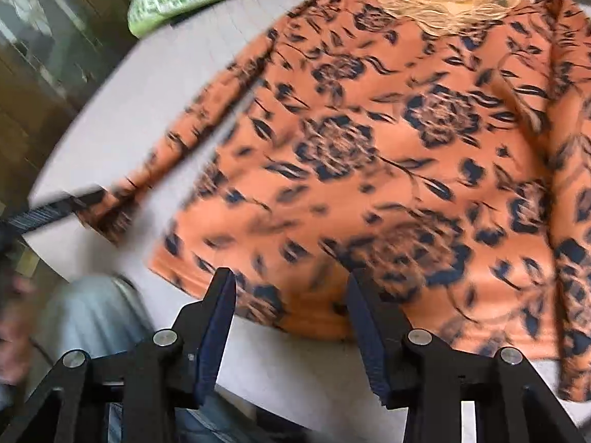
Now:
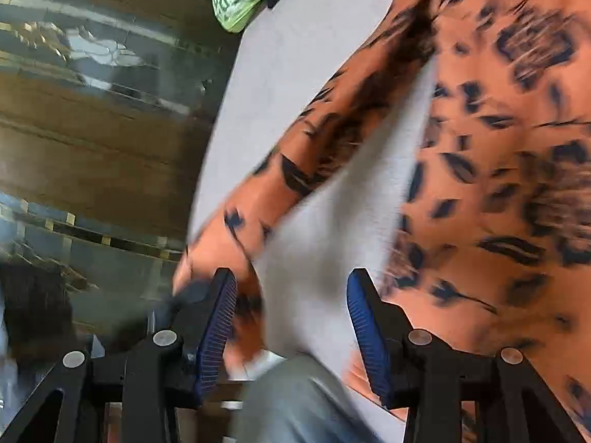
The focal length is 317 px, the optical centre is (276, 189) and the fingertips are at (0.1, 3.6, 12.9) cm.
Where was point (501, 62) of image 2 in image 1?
[311, 79]
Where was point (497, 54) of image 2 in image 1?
[311, 75]
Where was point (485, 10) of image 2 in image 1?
[315, 50]
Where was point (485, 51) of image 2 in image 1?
[304, 71]
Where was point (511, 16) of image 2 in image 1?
[332, 58]
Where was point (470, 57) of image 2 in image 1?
[292, 71]
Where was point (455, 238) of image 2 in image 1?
[247, 167]
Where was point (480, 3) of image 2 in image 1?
[313, 45]
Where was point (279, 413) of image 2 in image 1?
[84, 304]
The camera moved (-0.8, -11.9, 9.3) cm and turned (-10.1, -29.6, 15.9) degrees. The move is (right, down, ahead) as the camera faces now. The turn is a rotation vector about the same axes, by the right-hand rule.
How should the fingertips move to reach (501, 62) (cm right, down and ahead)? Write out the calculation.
Same point in image 1: (311, 79)
Lens distortion: too large to triangulate
Depth by eye ≈ 15.7 cm
Right of the camera ≈ 14.8 cm
Down from the camera ≈ -8.4 cm
From the fingertips = (right, down, depth) - fingertips = (14.8, -8.4, 15.7) - (0.1, 3.6, 12.9) = (14.7, -12.0, 2.8) cm
Between the fingers? no
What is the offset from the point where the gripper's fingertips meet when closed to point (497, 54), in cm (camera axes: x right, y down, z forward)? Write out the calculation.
Same point in image 1: (311, 75)
Lens distortion: too large to triangulate
Depth by eye ≈ 16.0 cm
Right of the camera ≈ 14.8 cm
Down from the camera ≈ -9.0 cm
From the fingertips = (right, down, depth) - fingertips = (14.8, -9.0, 16.0) - (0.1, 3.6, 12.9) = (14.7, -12.6, 3.1) cm
Between the fingers? no
